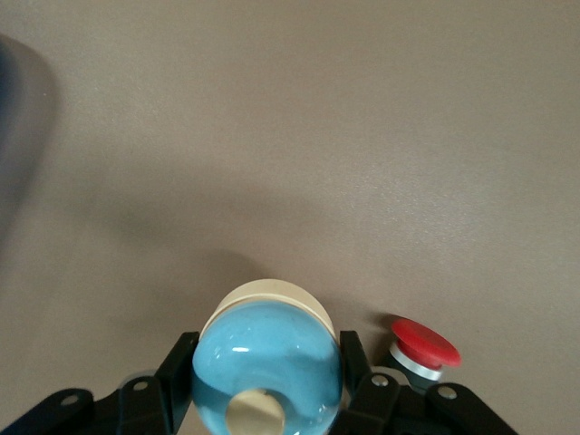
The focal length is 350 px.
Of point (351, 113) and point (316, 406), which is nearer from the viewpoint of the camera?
point (316, 406)

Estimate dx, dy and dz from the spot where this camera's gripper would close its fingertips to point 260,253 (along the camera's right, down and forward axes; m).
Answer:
(-0.008, -0.040, 0.043)

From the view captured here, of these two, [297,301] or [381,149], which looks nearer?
[297,301]

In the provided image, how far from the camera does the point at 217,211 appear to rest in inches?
8.13

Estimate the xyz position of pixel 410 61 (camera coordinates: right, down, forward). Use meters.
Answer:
(0.068, -0.091, 0.202)

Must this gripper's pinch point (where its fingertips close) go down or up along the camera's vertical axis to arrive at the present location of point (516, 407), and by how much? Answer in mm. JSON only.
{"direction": "down", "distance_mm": 53}

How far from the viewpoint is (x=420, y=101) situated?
0.664 ft

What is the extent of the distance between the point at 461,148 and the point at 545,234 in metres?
0.071

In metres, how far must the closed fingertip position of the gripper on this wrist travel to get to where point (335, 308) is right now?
0.057

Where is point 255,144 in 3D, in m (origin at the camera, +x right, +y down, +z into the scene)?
(-0.022, -0.043, 0.205)

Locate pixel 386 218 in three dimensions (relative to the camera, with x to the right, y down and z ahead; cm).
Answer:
(5.5, 0.0, 20.5)

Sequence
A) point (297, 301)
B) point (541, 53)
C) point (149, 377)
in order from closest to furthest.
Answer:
point (149, 377) < point (297, 301) < point (541, 53)

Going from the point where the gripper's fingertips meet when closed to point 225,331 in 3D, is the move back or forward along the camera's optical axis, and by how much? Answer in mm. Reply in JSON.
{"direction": "back", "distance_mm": 41}

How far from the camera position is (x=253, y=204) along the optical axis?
0.675ft

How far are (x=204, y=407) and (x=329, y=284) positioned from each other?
0.341 ft

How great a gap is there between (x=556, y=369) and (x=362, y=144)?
0.176 metres

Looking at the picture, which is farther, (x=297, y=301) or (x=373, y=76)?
(x=373, y=76)

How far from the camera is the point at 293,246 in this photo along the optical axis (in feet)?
0.677

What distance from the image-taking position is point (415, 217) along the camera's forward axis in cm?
20.5

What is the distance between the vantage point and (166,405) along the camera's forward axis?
0.114 m

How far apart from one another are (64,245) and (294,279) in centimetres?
13.9

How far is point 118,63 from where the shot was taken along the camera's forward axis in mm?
204

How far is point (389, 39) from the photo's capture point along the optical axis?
0.661 ft

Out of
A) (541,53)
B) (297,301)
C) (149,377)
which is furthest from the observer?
(541,53)

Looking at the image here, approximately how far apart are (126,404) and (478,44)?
242mm

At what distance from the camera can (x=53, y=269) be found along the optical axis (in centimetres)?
20.9

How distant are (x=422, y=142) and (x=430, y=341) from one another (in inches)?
4.36
